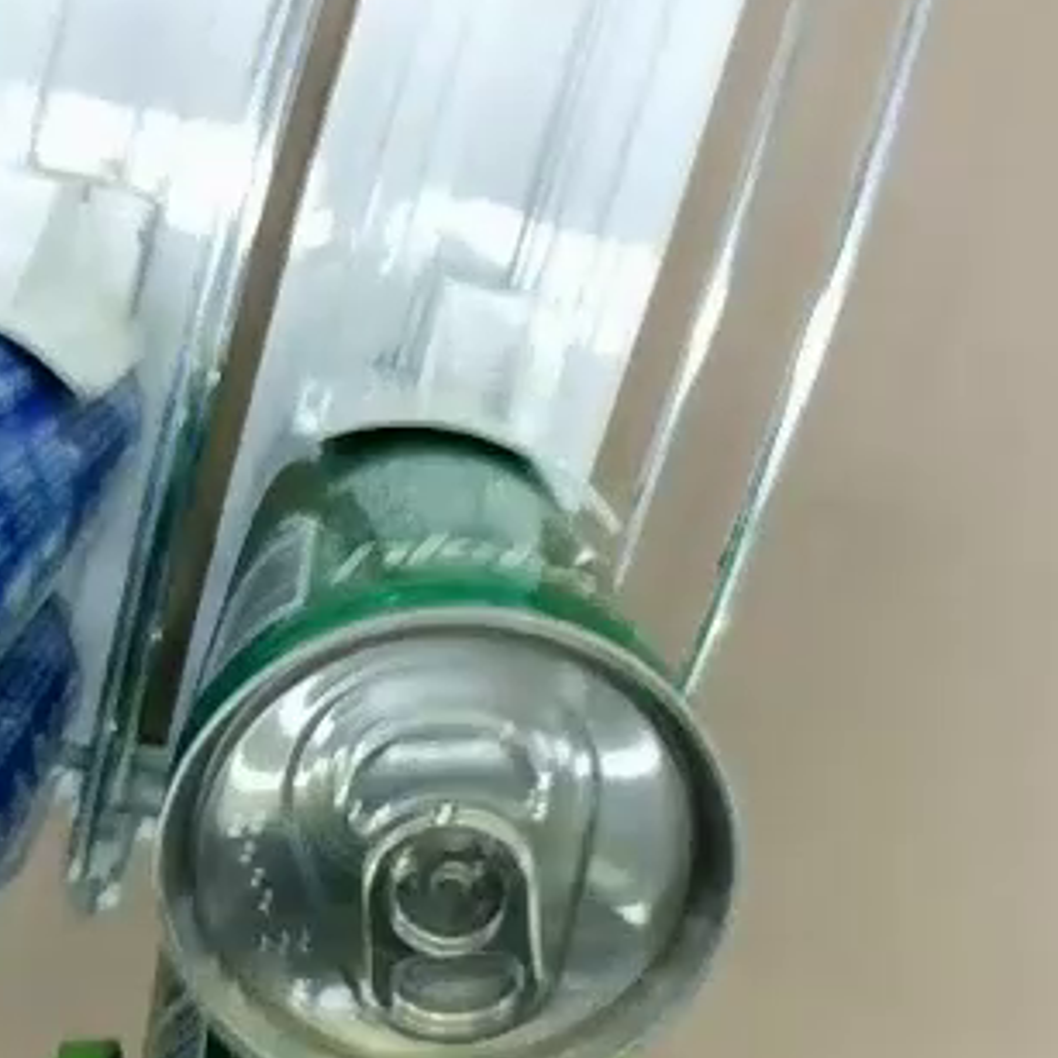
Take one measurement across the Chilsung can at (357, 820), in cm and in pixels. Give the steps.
True span ≈ 4.2 cm
Opposite edges: (170, 934), (641, 649)
Span in pixels = √((641 − 170)² + (934 − 649)²) = 551 px
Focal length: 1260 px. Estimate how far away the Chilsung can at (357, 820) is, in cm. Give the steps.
Depth = focal length × true span ÷ span in pixels = 1260 × 4.2 ÷ 551 = 9.6 cm
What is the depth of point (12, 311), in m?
0.17
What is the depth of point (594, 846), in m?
0.10
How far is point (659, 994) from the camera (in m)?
0.10
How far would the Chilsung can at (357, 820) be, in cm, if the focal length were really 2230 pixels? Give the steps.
Depth = focal length × true span ÷ span in pixels = 2230 × 4.2 ÷ 551 = 17.0 cm
